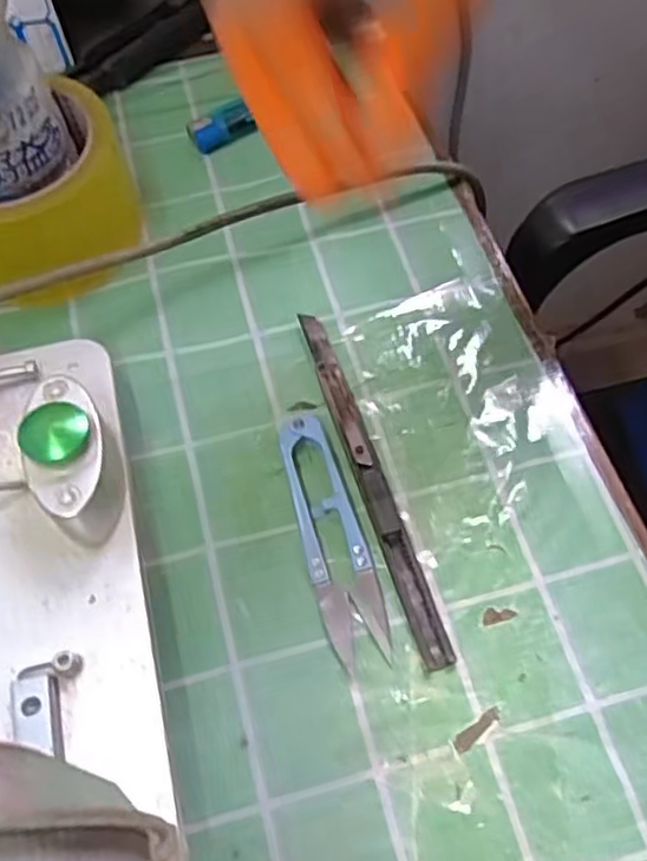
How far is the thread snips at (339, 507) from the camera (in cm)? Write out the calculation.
Edges: (285, 415), (355, 668)
True size parallel to the image plane ≈ 10.0 cm
Size in pixels = sqrt((355 - 285)^2 + (668 - 415)^2) = 263 px
Focal length ≈ 760 px
Distance = focal length * true size / size in pixels = 760 * 10.0 / 263 = 28.9 cm
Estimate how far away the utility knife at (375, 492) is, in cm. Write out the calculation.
Edges: (309, 315), (442, 670)
True size parallel to the image plane ≈ 15.1 cm
Size in pixels = sqrt((442 - 309)^2 + (670 - 315)^2) = 379 px
Distance = focal length * true size / size in pixels = 760 * 15.1 / 379 = 30.3 cm
